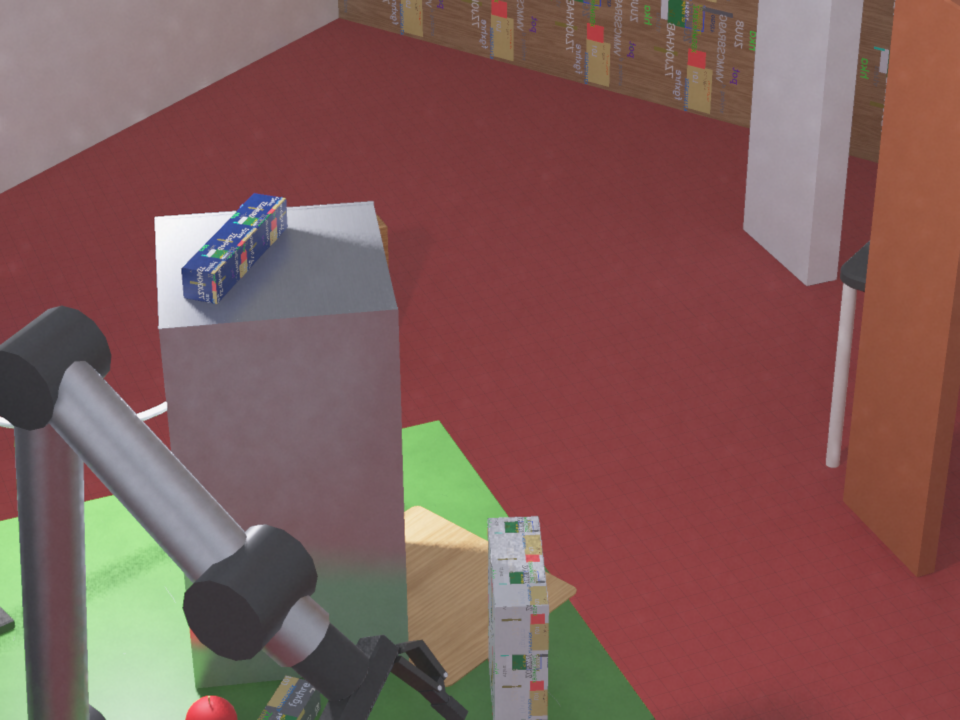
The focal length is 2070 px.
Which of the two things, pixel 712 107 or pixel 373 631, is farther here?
pixel 712 107

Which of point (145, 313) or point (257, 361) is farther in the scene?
point (145, 313)

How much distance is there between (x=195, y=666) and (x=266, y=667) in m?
0.084

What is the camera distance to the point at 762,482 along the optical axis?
13.984ft

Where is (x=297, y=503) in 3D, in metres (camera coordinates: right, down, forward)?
(-0.208, 0.164, 2.364)

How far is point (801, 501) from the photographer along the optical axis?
420.4 cm

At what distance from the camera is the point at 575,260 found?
16.637 feet

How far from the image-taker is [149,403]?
4.532 m

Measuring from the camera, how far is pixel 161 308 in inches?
88.83

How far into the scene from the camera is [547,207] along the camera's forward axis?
5311 mm

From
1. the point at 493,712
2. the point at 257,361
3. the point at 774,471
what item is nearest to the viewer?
the point at 257,361

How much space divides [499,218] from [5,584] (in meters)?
2.760

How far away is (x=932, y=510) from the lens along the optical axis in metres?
3.908

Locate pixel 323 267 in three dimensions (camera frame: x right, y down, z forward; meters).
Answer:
(-0.176, -0.104, 2.332)

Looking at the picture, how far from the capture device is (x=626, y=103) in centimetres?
584.9

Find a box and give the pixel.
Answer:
[234,248]

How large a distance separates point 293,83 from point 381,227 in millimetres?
1555

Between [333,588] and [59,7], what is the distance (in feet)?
10.828
